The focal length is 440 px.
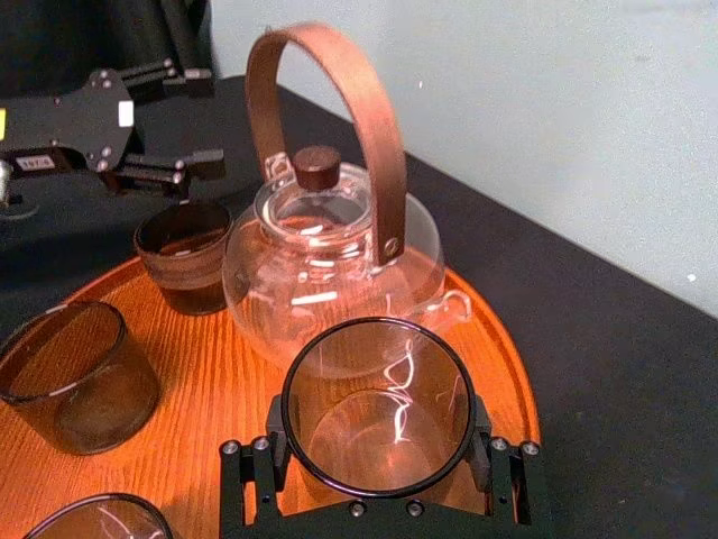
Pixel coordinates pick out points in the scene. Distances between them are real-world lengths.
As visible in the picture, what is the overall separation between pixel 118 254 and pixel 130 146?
14.7 cm

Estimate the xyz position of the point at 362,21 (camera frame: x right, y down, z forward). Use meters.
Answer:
(0.001, -0.278, 0.479)

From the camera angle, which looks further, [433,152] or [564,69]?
[433,152]

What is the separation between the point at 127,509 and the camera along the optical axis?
177 millimetres

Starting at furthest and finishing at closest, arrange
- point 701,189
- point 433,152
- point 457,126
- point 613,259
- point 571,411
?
point 433,152, point 457,126, point 613,259, point 701,189, point 571,411

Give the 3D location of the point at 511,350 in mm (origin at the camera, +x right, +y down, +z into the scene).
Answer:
(92, 46, 272)

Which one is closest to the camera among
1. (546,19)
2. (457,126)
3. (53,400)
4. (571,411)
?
(53,400)

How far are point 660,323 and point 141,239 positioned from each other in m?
0.37

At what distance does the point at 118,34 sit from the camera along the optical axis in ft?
2.79

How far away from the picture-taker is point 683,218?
303 millimetres

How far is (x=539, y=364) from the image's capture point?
285 mm

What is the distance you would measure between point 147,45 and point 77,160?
748 mm

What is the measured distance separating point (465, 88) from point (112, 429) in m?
0.39

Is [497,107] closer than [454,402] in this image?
No

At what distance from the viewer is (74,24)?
0.79 meters

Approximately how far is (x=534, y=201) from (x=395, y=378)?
27.1 centimetres

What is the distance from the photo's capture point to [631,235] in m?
0.34

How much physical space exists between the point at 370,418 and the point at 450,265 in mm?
192

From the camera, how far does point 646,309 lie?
1.035ft

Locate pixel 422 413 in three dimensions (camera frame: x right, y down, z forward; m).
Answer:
(0.027, 0.060, 0.194)

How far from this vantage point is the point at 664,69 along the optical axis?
27.2 centimetres

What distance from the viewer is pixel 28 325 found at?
0.25 m

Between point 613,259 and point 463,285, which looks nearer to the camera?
point 463,285
